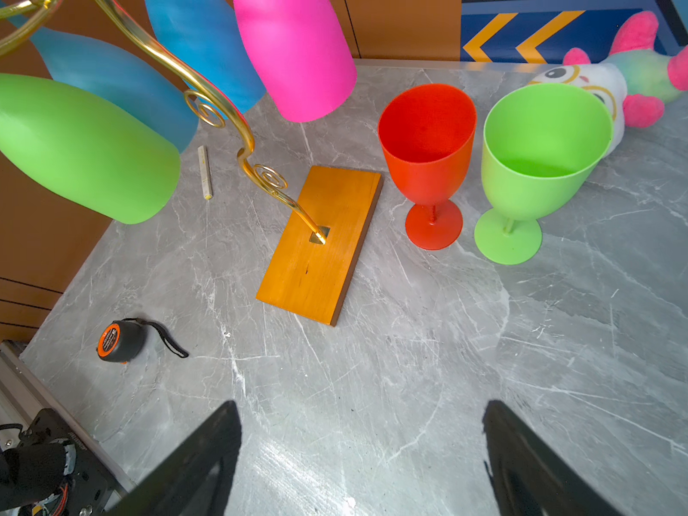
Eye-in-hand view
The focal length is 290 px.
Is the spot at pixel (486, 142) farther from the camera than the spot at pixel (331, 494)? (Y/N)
N

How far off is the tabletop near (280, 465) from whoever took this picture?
34 centimetres

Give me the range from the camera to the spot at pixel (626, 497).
24 centimetres

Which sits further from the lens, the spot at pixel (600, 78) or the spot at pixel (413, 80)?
The spot at pixel (413, 80)

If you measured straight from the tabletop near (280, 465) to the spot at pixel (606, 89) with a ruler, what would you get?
53 centimetres

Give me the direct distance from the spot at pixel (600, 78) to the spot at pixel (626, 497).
38 centimetres

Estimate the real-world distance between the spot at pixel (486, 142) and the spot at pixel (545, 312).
19 centimetres

